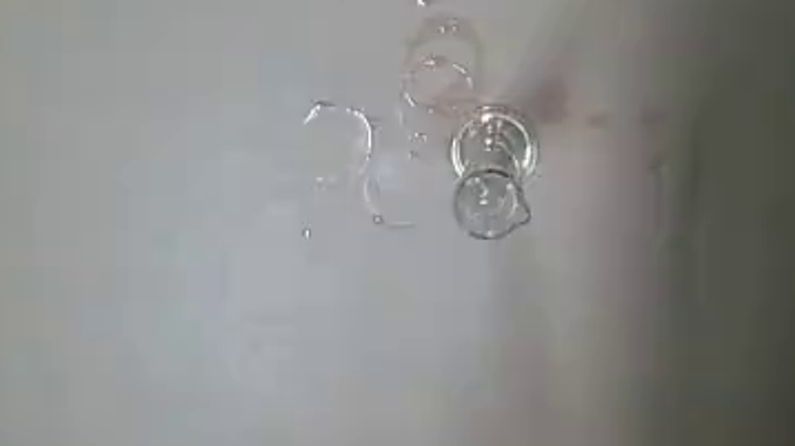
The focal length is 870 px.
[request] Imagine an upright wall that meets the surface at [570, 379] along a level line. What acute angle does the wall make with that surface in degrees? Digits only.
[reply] 90
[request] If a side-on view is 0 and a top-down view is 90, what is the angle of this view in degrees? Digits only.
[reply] 78
